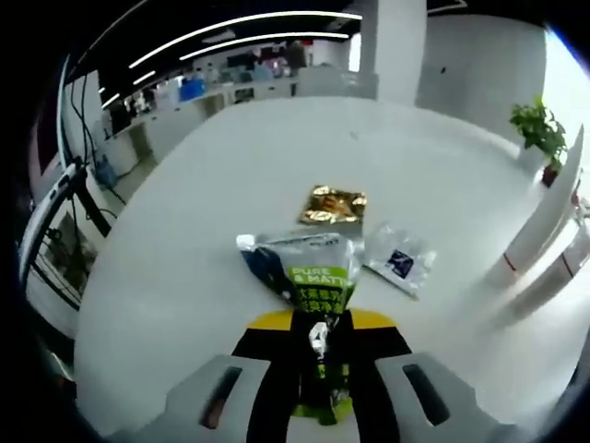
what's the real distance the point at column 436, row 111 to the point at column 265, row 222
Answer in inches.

My estimate is 124.0 in.

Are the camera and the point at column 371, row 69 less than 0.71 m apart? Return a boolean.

False

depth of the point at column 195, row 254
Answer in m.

0.165 m from the camera.

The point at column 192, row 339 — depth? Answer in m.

About 0.110 m from the camera.

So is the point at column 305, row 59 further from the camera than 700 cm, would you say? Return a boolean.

False

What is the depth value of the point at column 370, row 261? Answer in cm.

About 16.1 cm from the camera.

